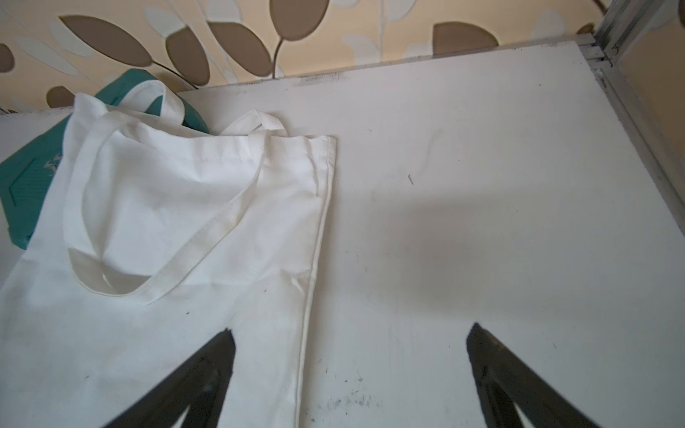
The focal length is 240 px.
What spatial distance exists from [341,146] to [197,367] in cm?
27.6

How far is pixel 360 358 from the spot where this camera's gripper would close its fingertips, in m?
0.133

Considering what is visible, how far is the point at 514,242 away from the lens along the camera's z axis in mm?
230

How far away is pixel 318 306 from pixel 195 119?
0.311 meters

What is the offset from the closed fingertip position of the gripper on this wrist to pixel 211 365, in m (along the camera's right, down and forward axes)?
(-0.048, 0.000, -0.012)

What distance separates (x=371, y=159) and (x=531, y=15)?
1.028ft

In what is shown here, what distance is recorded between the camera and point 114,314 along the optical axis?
0.253 meters

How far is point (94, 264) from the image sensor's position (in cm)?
26.0

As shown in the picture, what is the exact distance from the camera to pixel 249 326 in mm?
230

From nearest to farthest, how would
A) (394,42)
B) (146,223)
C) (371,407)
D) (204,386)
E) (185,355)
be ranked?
(204,386)
(371,407)
(185,355)
(146,223)
(394,42)

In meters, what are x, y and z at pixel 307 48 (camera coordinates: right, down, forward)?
(-0.065, -0.247, 0.394)

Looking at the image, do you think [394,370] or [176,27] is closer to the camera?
[394,370]

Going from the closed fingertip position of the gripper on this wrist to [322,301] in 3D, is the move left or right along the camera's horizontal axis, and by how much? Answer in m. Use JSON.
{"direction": "left", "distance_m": 0.025}

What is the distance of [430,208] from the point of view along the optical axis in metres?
0.259

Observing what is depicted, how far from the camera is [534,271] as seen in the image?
21.6 centimetres

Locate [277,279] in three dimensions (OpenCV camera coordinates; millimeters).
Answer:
(-72, 67, 248)

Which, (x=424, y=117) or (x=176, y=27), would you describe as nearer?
(x=424, y=117)

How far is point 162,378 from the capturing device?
0.219 metres

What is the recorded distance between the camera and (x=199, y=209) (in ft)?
0.986

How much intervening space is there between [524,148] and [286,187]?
0.281 meters

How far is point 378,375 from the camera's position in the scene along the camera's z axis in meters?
0.200

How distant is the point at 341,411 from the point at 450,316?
0.117 meters

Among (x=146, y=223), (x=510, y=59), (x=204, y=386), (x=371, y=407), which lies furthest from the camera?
(x=510, y=59)

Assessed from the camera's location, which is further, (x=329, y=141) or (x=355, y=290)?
(x=329, y=141)

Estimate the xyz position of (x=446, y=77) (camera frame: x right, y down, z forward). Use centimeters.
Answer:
(14.2, -17.8, 34.6)

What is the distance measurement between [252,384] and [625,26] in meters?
0.544

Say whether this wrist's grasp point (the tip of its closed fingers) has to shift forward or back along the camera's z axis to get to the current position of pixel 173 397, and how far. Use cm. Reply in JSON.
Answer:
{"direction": "back", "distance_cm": 2.8}
